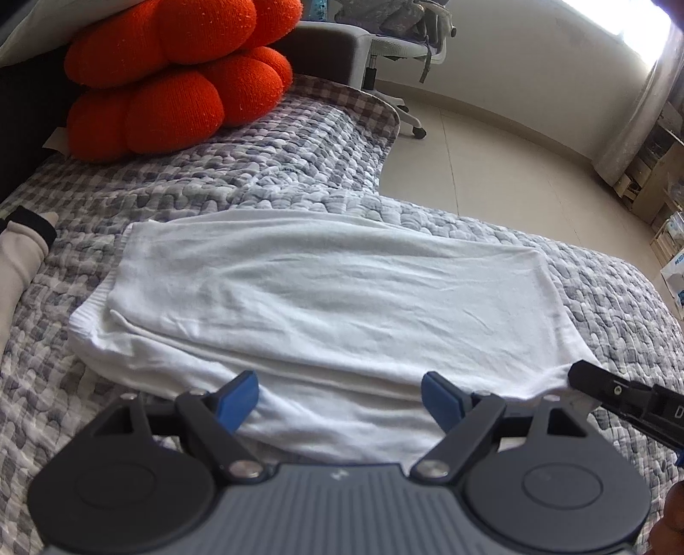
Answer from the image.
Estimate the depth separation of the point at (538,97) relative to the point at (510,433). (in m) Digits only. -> 1.354
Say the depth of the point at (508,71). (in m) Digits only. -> 1.379
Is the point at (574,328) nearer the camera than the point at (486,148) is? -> Yes
